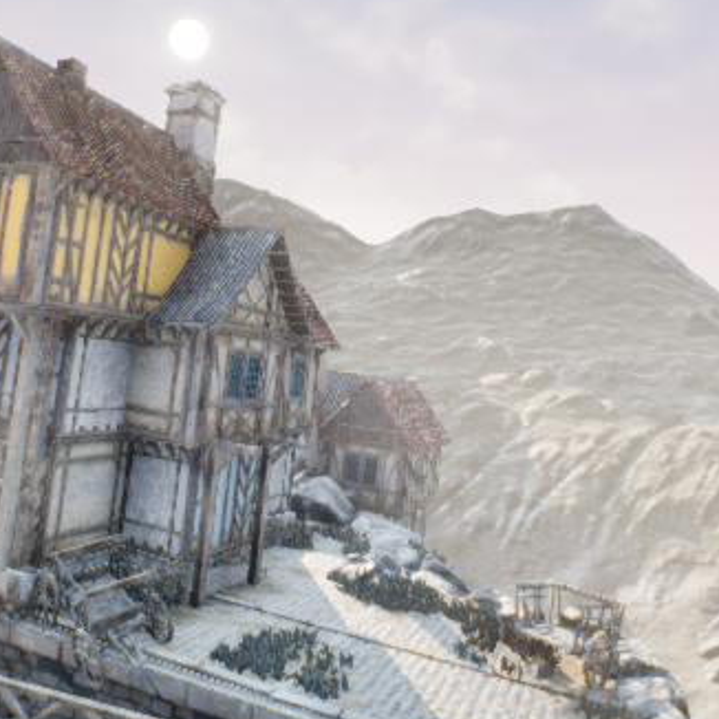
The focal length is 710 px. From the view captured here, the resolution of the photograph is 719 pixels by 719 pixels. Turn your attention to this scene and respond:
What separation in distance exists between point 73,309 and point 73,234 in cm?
171

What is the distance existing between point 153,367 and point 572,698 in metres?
12.2

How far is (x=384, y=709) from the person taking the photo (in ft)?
46.7

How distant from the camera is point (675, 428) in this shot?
226ft

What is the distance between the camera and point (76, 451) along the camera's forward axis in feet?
55.9

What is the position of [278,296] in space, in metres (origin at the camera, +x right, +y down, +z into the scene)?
(-2.46, -1.94, 20.79)

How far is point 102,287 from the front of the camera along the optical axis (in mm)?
16379

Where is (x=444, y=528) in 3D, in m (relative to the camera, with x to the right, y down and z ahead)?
(6.27, 12.71, 57.10)

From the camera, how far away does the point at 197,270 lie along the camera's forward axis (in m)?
19.1

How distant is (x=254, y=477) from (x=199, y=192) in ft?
28.3

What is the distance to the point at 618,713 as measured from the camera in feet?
49.3

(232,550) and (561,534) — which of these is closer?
(232,550)

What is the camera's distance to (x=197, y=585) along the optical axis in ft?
59.2

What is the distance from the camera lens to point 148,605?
15.3 m

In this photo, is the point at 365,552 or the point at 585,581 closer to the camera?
the point at 365,552

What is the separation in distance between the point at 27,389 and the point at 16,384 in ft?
5.16

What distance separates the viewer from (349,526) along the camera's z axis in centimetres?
2833

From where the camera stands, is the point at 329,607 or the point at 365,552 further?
the point at 365,552

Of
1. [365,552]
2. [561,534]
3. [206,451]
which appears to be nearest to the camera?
[206,451]

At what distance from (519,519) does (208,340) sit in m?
44.8

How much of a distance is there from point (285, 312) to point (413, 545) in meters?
10.2

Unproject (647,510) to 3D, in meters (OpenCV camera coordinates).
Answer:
(21.55, 11.08, 57.27)

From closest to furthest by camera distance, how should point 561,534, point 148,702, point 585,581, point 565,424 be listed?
point 148,702, point 585,581, point 561,534, point 565,424
